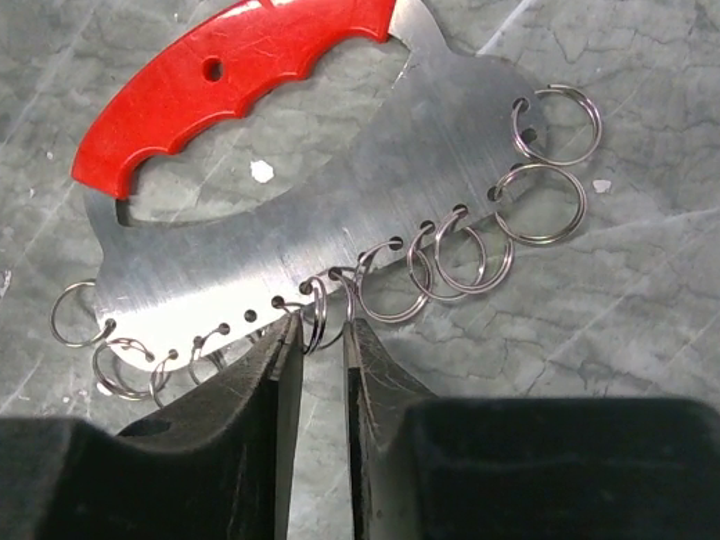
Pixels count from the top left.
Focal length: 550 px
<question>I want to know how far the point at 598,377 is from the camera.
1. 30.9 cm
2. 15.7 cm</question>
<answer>2</answer>
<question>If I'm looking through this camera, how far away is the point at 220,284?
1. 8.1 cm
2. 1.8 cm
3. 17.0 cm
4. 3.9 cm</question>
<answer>3</answer>
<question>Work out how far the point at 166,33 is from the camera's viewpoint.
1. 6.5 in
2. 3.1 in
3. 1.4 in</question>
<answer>1</answer>
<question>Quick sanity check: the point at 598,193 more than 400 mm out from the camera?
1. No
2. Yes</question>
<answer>1</answer>
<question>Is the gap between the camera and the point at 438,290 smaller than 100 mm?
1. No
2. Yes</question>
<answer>1</answer>
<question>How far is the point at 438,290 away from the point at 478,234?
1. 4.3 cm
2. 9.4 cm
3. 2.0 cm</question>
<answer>3</answer>
